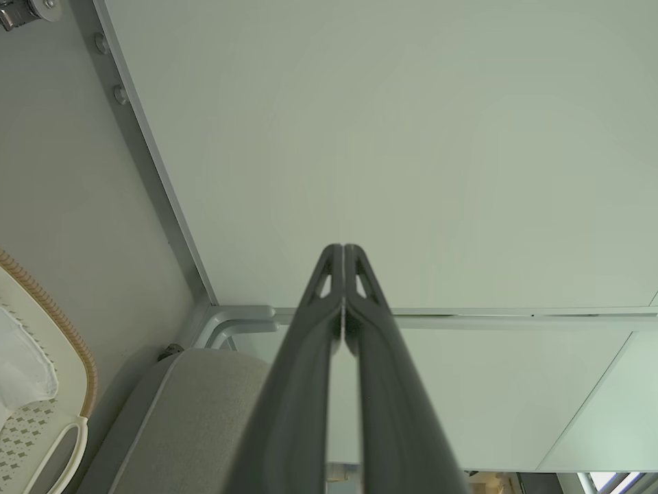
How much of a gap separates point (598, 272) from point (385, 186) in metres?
0.495

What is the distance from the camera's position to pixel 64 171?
539 mm

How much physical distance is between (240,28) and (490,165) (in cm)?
48.6

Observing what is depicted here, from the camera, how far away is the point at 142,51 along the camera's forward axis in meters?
0.557

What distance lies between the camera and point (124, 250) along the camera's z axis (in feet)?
2.218

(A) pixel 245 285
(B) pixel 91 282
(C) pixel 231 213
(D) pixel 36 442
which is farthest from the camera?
(A) pixel 245 285

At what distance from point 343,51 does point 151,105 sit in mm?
368

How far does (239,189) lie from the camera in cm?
69.8

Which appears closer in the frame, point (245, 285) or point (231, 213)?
point (231, 213)

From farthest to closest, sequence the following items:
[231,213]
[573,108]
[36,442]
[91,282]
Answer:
[231,213] > [91,282] > [573,108] > [36,442]

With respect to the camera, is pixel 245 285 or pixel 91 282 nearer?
pixel 91 282

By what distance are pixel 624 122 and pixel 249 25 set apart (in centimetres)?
62.6

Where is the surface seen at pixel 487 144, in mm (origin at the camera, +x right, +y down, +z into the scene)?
(278, -180, 574)

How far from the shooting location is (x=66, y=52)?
53.3cm

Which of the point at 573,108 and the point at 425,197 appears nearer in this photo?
the point at 573,108

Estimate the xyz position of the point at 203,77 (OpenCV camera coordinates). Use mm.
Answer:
(-219, -298, 573)

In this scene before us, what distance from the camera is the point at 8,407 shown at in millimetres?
403

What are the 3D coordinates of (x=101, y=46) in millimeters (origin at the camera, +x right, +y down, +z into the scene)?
(-430, -378, 603)

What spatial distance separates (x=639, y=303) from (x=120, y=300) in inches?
44.84

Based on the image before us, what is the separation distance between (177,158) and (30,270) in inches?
12.42

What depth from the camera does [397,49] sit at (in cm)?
51.7

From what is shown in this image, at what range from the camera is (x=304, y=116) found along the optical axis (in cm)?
59.9

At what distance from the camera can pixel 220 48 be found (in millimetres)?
545
